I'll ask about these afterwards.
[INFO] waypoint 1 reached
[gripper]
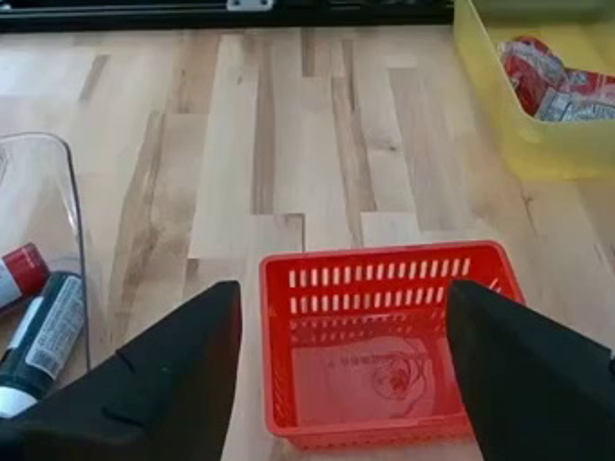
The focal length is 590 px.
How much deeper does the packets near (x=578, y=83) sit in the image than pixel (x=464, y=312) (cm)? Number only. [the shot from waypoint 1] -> 43.5
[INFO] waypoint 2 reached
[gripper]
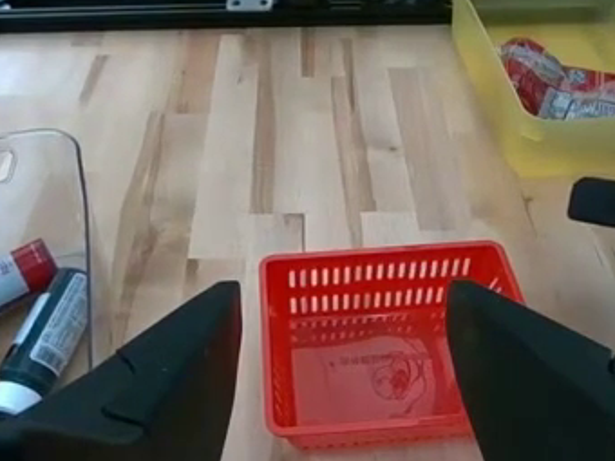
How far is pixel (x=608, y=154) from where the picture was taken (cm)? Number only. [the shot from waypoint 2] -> 47.5
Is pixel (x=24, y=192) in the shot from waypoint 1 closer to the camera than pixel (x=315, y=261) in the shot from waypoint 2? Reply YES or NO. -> NO
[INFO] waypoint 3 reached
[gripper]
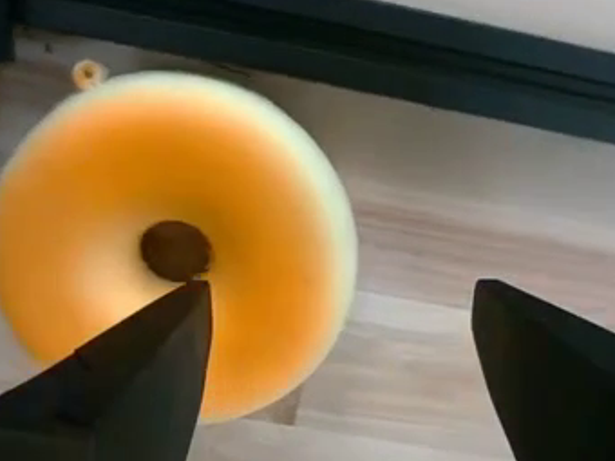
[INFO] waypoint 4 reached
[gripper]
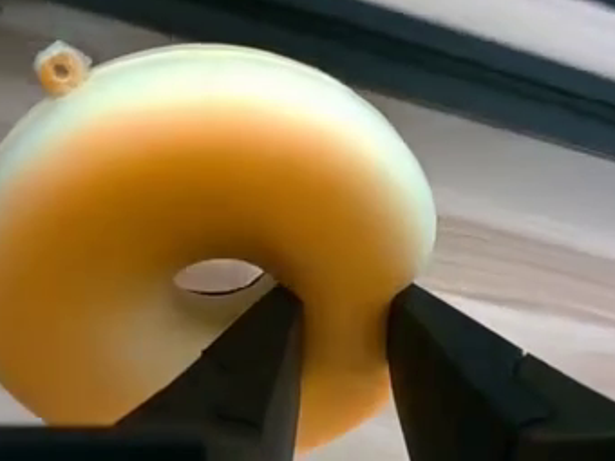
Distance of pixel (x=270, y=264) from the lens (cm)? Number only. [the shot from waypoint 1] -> 35.7
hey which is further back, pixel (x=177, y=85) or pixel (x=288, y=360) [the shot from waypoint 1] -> pixel (x=177, y=85)
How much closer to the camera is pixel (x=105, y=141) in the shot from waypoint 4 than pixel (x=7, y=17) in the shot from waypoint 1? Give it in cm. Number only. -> 54.7
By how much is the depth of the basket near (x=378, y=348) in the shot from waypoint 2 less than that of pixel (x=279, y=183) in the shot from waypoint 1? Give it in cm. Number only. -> 10.0
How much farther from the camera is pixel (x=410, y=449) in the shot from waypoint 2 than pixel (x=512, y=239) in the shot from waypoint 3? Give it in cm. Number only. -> 19.0
